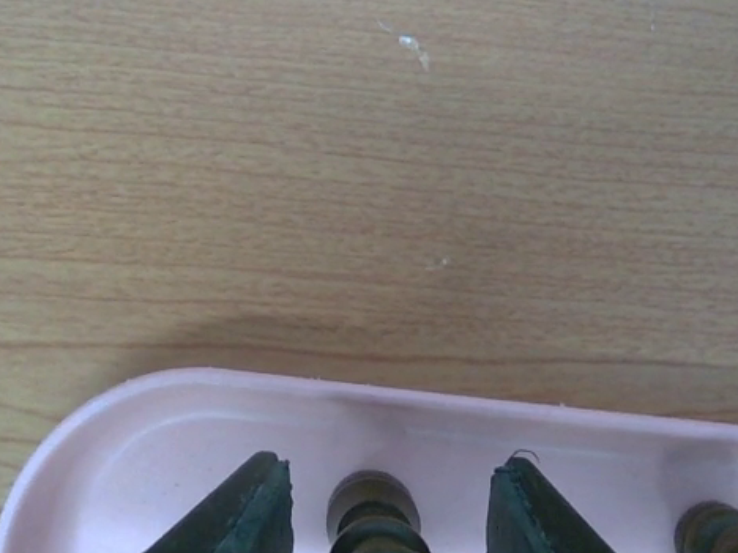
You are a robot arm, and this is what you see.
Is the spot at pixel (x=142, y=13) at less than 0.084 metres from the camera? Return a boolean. false
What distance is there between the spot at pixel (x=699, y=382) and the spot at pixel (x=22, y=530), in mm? I'd say 134 millimetres.
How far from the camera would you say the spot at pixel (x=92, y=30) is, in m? Close to 0.131 metres.
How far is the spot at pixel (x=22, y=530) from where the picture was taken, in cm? Its depth is about 11.1 centimetres.
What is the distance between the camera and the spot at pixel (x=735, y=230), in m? Depth: 0.130 metres.
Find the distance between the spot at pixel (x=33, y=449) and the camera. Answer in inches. It's roughly 4.8 inches from the lens.
